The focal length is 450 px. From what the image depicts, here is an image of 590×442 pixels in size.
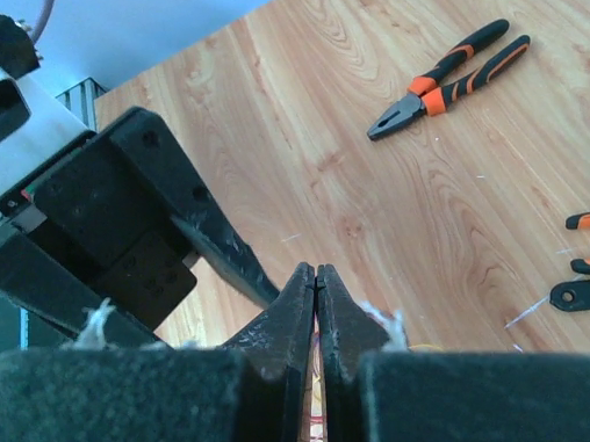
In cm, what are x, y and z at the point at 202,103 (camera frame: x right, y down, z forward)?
(-12.6, -16.1, 62.3)

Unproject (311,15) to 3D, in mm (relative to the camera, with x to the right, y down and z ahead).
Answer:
(24, -288, 626)

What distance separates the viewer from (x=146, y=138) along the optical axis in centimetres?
19.3

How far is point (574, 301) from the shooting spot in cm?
35.1

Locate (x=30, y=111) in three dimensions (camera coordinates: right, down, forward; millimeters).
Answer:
(-106, -44, 185)

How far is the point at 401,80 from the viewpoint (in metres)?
0.519

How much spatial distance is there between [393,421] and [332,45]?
0.607 meters

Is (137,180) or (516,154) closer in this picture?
(137,180)

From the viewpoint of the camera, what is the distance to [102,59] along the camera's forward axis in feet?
2.409

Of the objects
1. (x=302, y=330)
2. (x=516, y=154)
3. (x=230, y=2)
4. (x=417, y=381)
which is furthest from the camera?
(x=230, y=2)

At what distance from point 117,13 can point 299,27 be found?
27.9cm

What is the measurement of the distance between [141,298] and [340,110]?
14.58 inches

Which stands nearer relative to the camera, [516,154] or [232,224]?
[516,154]

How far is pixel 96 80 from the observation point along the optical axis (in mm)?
763

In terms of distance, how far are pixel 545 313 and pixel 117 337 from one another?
0.328m

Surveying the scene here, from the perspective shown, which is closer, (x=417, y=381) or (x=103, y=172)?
(x=417, y=381)

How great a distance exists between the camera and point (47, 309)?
18.1 cm

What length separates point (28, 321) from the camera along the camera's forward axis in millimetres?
560

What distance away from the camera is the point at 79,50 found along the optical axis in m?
0.712

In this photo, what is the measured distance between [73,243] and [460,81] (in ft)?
1.348

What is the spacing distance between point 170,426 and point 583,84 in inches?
20.69

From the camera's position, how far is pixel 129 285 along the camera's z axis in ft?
0.732

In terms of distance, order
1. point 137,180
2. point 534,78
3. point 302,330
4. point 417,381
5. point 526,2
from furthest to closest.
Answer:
point 526,2
point 534,78
point 137,180
point 302,330
point 417,381
